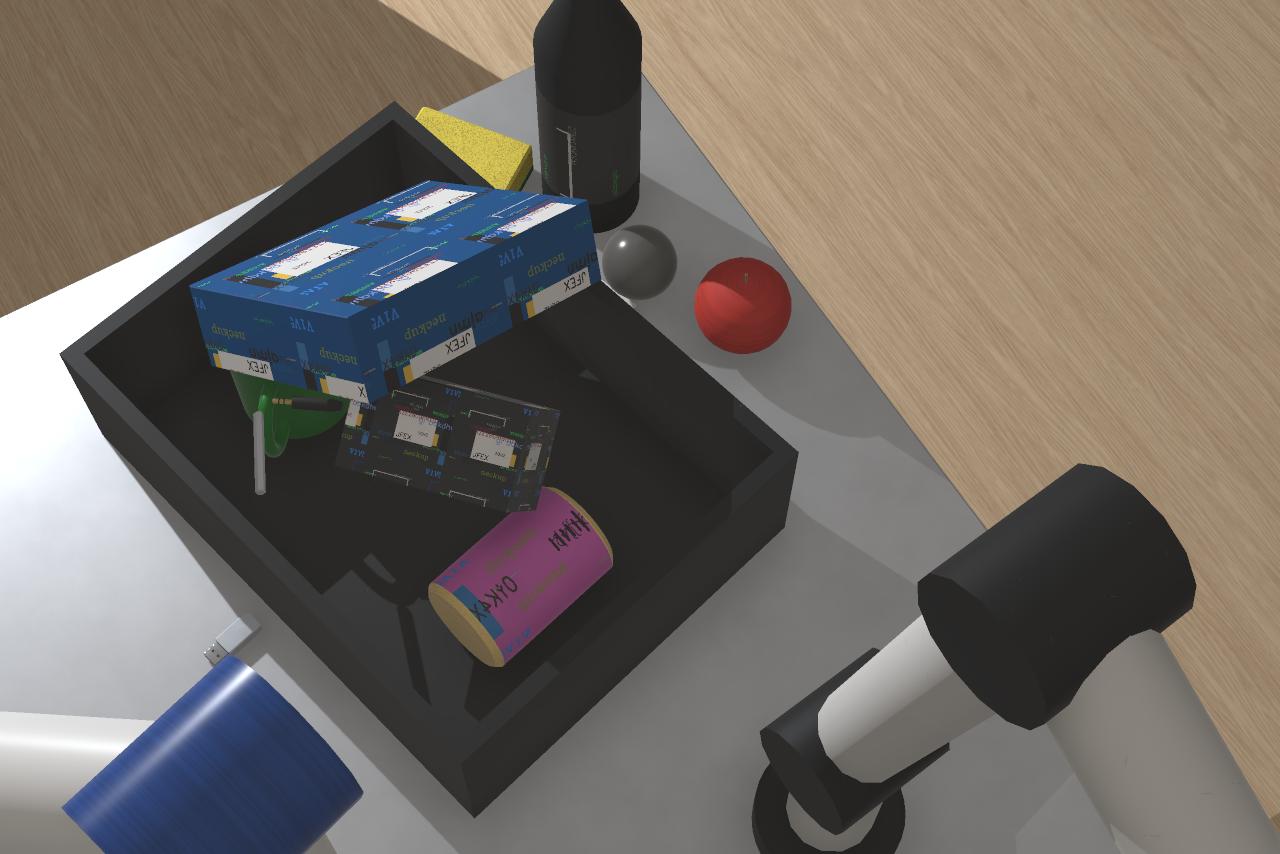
The depth of the can @ 521,577 is 124 centimeters.
Between the plug @ 234,638 and the point at 1238,64, the greater distance from the camera belongs to the point at 1238,64.
The point at 0,186 is at a depth of 221 centimeters.
Seen from the camera, of the point at 728,483 and the point at 1116,74 the further one is the point at 1116,74.
